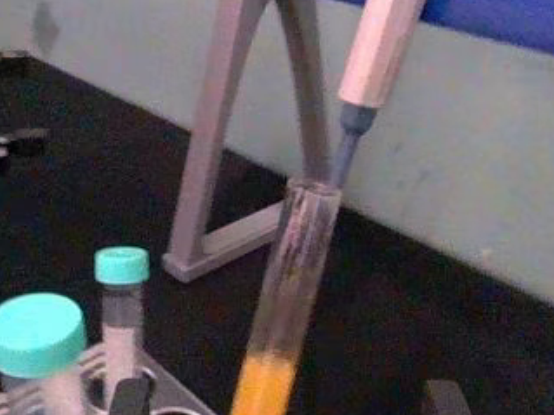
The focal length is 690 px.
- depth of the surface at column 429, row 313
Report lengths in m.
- 0.467 m
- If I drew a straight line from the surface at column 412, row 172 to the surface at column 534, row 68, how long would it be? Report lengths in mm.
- 128 mm
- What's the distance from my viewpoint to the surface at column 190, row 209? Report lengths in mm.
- 472 mm
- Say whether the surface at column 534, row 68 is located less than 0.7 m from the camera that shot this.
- Yes
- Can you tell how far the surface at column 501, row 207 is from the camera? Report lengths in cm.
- 49.6 cm
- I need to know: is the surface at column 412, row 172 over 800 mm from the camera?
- No
